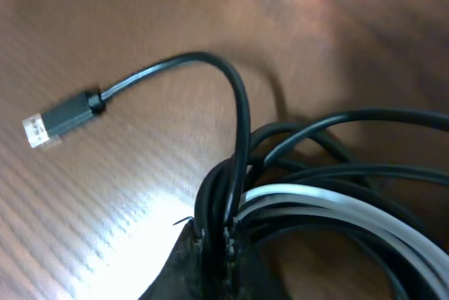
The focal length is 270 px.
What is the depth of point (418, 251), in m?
0.09
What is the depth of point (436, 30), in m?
0.12
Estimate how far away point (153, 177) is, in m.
0.13
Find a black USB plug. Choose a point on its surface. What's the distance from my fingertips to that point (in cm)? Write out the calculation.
Where the fingertips would meet: pixel (206, 248), depth ≈ 9.5 cm
Black USB plug: pixel (49, 124), depth ≈ 13.7 cm
Forward = object depth − fingertip depth = 13.7 − 9.5 = 4.2 cm
Right of the fingertips ≈ -8.0 cm
Down from the fingertips ≈ -4.7 cm
Total distance = √(forward² + right² + down²) = √(4.2² + (-8.0)² + (-4.7)²) = 10.2 cm
